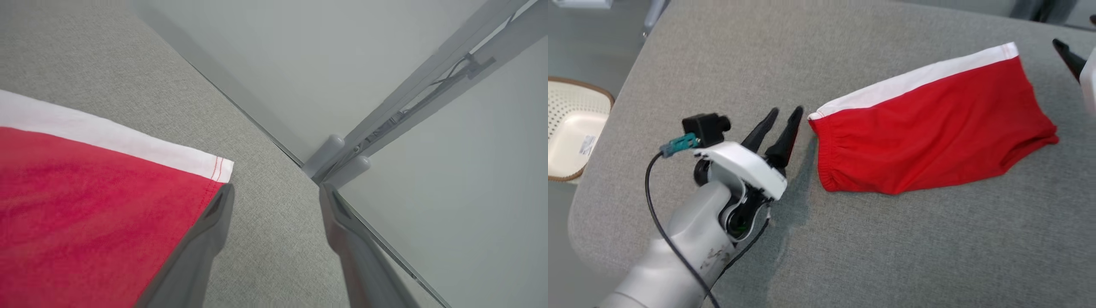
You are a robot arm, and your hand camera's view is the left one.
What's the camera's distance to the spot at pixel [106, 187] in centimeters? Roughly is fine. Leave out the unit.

16

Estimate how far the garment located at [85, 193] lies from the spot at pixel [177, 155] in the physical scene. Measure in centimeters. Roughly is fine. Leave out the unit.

7

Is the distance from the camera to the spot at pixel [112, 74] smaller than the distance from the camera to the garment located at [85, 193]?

no

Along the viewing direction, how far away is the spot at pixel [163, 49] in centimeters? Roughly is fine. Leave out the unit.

29

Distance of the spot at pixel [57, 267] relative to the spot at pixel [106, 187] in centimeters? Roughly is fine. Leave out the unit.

6

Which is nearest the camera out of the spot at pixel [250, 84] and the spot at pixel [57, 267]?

spot at pixel [57, 267]

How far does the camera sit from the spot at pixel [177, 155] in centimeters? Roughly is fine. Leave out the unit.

20

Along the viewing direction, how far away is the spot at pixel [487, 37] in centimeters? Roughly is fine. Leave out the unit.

25

